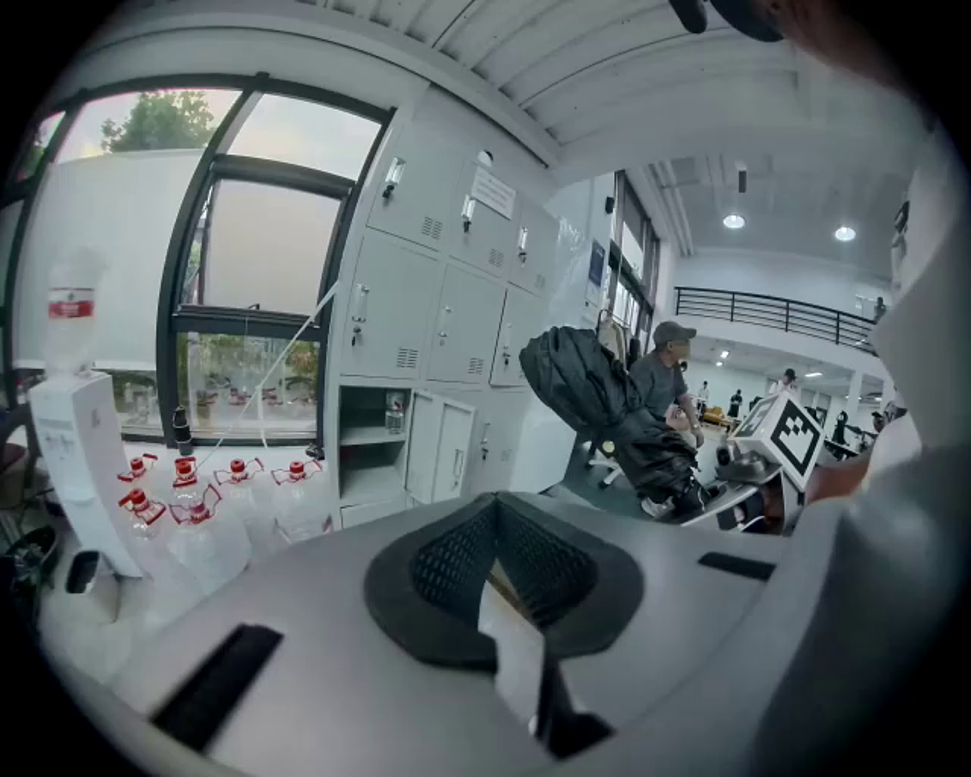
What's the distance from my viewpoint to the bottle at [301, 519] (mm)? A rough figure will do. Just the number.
763

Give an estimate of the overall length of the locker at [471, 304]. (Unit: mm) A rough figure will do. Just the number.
428

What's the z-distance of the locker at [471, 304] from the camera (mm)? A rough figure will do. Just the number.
879

